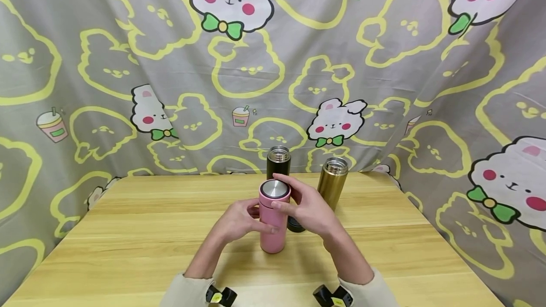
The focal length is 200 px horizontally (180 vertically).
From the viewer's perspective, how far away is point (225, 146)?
0.701 metres

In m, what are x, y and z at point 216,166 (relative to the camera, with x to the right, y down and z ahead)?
(-0.208, 0.055, 0.743)

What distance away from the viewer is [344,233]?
0.316 meters

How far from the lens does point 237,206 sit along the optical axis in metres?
0.425

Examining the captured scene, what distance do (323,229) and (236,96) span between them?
0.471 m

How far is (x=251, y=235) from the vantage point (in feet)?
1.732

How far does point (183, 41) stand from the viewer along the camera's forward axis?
0.508 metres

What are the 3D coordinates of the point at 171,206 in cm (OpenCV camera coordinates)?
(-30.2, 17.5, 59.8)

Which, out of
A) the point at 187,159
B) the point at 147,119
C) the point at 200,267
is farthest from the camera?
the point at 187,159

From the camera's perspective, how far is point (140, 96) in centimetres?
56.9

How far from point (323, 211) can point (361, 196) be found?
15.97 inches

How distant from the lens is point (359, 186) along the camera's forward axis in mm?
708

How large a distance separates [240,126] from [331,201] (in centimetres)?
38.0

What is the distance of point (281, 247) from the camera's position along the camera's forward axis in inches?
19.49

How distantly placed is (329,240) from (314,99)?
45.7 centimetres

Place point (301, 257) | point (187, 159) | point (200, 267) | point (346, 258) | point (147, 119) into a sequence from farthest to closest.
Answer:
point (187, 159) → point (147, 119) → point (301, 257) → point (200, 267) → point (346, 258)

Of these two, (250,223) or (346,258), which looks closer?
(346,258)

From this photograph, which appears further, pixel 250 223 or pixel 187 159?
pixel 187 159

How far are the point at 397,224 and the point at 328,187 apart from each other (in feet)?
0.818

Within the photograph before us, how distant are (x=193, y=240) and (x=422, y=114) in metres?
0.720

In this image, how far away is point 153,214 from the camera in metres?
0.573

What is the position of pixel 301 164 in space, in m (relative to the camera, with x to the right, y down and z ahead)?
(0.109, 0.046, 0.756)

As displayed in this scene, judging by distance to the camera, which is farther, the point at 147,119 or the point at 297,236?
the point at 147,119
